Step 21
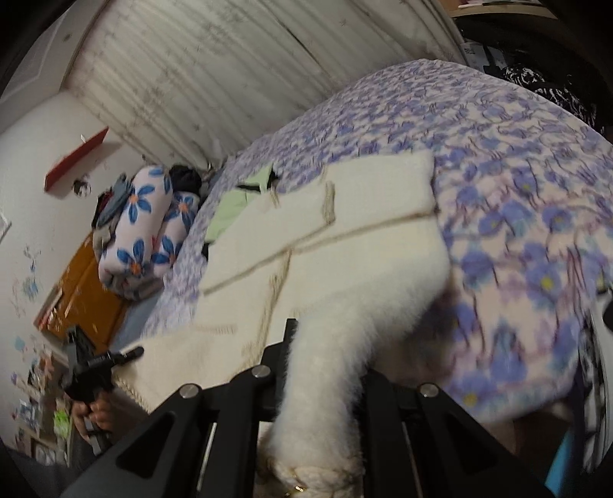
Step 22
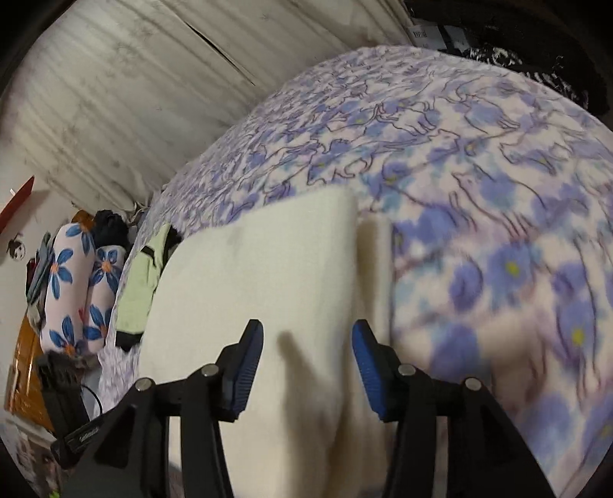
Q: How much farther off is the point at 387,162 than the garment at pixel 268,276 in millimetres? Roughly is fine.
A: 69 mm
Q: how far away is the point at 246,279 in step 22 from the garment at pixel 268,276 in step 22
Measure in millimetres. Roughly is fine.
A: 26 mm
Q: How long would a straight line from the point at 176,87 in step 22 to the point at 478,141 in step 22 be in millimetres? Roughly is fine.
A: 1366 mm
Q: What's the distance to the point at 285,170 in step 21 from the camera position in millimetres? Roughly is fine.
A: 747 mm
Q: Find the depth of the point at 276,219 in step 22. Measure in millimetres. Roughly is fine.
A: 214 mm
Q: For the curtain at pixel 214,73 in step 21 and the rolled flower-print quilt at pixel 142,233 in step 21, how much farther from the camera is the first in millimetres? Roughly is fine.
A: 206 mm
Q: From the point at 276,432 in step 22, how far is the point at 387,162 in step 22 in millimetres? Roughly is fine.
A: 289 mm
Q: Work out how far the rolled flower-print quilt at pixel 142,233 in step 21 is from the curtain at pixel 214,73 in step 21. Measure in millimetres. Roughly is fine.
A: 1146 mm
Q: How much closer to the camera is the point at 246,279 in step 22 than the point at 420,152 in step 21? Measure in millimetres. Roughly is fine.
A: 174 mm
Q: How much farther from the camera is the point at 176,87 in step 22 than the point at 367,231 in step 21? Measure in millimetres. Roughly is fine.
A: 507 mm
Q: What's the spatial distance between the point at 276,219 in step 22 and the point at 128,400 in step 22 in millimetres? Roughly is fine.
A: 187 mm
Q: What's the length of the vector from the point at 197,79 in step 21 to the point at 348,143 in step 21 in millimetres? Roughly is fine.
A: 1332 mm
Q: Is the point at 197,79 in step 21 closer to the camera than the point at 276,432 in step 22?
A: No
